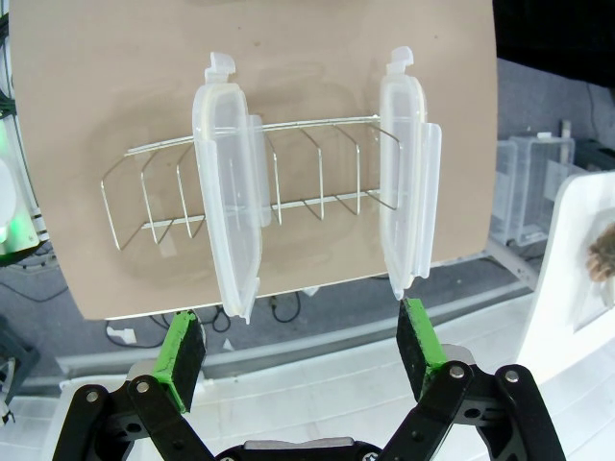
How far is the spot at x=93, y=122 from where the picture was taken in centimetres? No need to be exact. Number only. 32
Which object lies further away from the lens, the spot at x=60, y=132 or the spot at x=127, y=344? spot at x=127, y=344
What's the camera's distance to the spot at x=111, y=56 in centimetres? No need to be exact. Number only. 29
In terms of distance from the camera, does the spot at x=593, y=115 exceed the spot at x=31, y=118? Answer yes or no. Yes.
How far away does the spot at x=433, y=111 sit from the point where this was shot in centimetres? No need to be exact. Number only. 39
